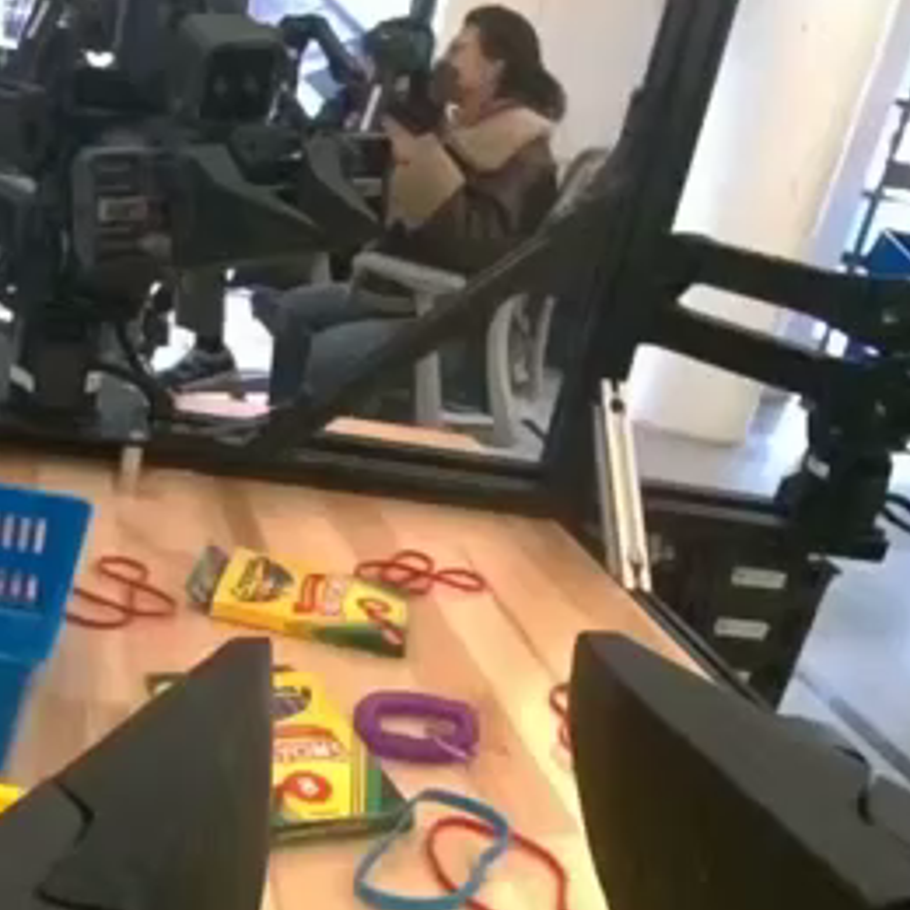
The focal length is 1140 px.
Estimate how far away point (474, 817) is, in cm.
44.5
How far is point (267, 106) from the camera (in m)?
0.59
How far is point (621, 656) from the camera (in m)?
0.10
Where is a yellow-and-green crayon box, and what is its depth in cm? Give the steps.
Position in the image: (260, 593)
Edge pixels: (190, 574), (409, 625)
Size in the image = √((409 - 190)² + (625 - 574)²) = 225 px
Real size ≈ 11.7 cm
Distance = focal length · real size / size in the image = 1140 · 11.7 / 225 = 59.3 cm
